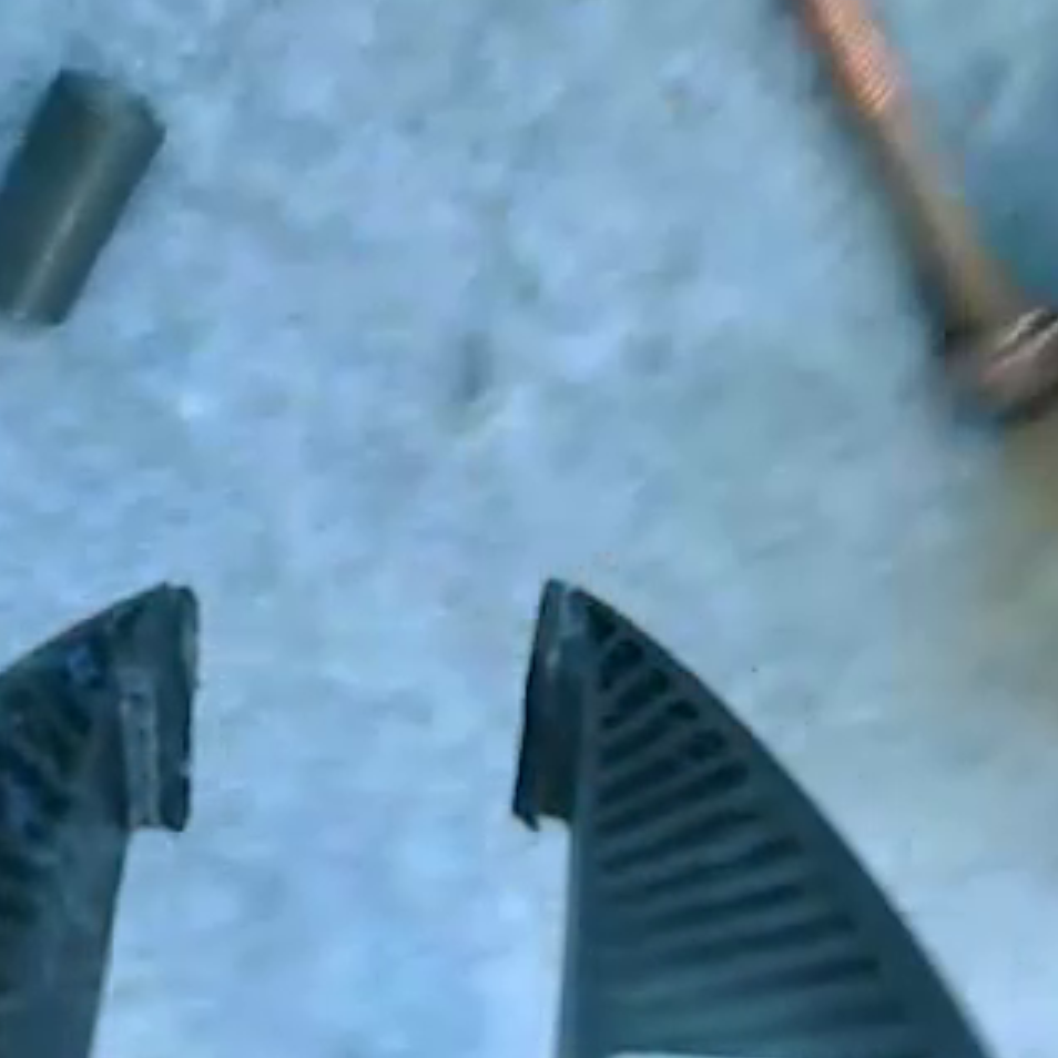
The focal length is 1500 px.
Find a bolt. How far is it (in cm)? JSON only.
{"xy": [1009, 351], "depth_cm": 21.6}
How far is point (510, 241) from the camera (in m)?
0.224
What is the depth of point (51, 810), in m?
0.100
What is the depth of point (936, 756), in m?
0.245
